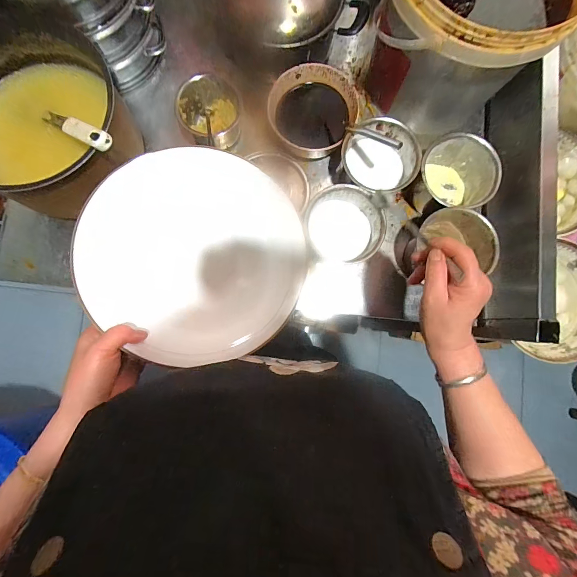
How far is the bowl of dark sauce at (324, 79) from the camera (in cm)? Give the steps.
Edge pixels: (312, 62), (312, 160)
True span ~ 16.1 cm
Span in pixels = 160 - 62 = 98 px
Focal length ~ 320 px
Depth = focal length * true span / span in pixels = 320 * 16.1 / 98 = 52.6 cm
